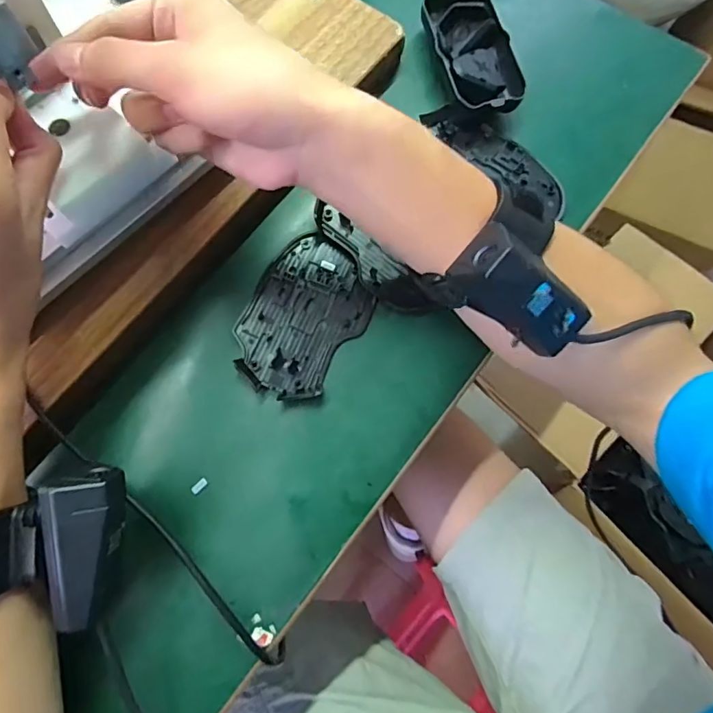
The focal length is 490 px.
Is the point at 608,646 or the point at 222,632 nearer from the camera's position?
the point at 222,632

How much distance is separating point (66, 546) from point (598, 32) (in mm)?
512

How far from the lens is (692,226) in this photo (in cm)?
118.6

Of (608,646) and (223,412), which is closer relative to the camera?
(223,412)

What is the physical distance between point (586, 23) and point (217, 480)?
1.482 feet

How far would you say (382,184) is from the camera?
0.236 metres

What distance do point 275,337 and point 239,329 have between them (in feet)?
0.078

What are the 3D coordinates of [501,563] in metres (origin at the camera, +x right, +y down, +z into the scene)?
(0.121, 0.177, 0.460)

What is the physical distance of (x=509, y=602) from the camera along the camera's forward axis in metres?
0.456

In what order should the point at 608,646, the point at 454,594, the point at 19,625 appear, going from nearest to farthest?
the point at 19,625, the point at 608,646, the point at 454,594

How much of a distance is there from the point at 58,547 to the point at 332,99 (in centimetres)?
23.2

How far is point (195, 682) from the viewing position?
281 millimetres

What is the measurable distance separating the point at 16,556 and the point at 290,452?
15.0 cm

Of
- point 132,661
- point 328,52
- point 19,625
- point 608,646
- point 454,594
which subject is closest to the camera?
point 19,625

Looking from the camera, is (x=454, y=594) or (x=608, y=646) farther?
(x=454, y=594)

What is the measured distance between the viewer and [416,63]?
0.383 meters

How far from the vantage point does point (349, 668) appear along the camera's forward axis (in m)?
0.461

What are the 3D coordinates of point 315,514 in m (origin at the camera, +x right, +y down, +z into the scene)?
(-0.027, 0.093, 0.303)

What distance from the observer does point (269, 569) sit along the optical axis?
29.3 centimetres

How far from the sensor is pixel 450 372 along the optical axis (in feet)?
1.071

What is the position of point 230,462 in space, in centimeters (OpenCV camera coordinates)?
(-8.0, 6.5, 30.3)

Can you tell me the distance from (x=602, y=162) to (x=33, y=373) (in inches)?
16.41

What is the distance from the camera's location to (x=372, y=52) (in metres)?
0.343
